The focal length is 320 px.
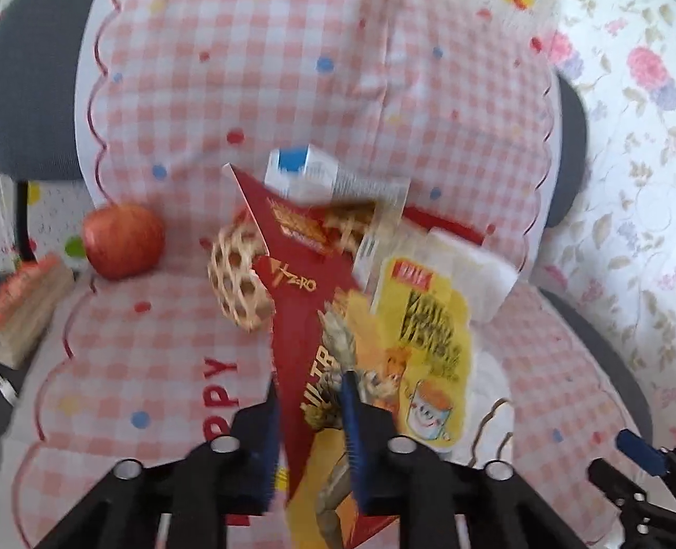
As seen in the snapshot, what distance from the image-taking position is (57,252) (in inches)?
14.75

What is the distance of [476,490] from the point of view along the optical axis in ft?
0.203

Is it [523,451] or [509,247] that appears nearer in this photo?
[523,451]

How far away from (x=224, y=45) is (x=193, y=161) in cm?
10.9

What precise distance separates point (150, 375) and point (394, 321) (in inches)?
6.21

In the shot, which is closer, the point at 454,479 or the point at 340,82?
the point at 454,479

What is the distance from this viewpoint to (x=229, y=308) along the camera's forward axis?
0.193 m

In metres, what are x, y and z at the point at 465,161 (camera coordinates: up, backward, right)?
(0.131, -0.337, 0.147)

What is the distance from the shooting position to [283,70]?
0.228 m

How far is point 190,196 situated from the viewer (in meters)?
0.276

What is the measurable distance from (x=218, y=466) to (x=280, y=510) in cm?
9.5

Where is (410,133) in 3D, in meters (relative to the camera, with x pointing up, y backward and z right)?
(0.141, -0.297, 0.074)

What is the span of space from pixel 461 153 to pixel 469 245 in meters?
0.116

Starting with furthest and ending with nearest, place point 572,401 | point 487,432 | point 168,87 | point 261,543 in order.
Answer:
1. point 572,401
2. point 168,87
3. point 487,432
4. point 261,543

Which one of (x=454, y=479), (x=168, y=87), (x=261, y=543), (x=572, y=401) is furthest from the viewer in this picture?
(x=572, y=401)

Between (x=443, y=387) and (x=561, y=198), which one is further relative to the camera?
(x=561, y=198)

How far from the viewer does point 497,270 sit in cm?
28.8

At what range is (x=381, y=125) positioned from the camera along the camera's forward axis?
28.5 cm

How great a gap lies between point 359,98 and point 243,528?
0.324 m

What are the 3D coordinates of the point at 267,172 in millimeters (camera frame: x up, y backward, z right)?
(84, -253, -56)

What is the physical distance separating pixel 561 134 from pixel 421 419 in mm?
458

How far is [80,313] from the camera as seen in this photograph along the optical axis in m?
0.199

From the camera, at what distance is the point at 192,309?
235mm
